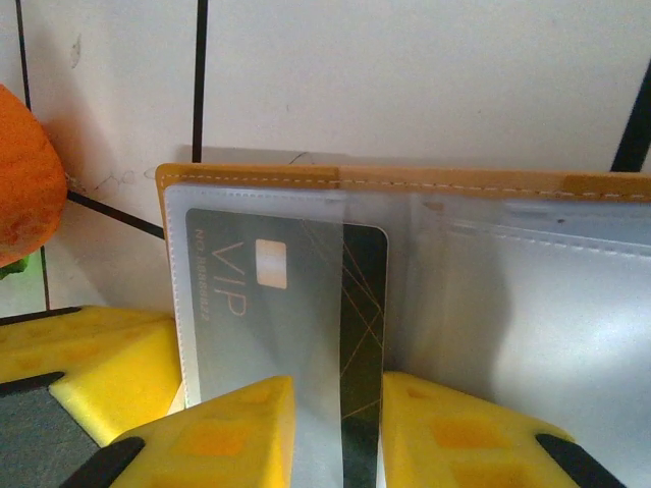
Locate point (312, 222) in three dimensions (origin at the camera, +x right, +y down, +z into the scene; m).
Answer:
(-0.003, -0.005, 0.088)

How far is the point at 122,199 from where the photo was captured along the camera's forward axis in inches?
5.50

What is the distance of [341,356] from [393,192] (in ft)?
0.127

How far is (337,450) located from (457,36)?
9.5cm

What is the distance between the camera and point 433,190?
0.077 metres

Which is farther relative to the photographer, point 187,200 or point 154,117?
point 154,117

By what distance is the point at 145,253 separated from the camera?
139 millimetres

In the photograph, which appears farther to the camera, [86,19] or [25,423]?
[86,19]

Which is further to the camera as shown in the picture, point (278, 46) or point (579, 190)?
point (278, 46)

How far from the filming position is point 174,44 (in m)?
0.112

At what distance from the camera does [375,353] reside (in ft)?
0.287

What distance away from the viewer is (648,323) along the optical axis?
63 mm

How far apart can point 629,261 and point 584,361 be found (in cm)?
1.9

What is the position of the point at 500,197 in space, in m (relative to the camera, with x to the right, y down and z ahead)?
(0.031, -0.008, 0.071)

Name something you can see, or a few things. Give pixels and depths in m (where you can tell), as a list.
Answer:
- dark grey card (276, 294): 0.096 m
- glossy clear plastic sleeve (530, 306)
- card holder (408, 177): 0.079 m

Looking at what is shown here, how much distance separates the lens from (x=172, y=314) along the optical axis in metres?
0.137

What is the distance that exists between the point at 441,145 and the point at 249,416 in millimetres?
62

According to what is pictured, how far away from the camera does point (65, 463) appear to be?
9.9 cm
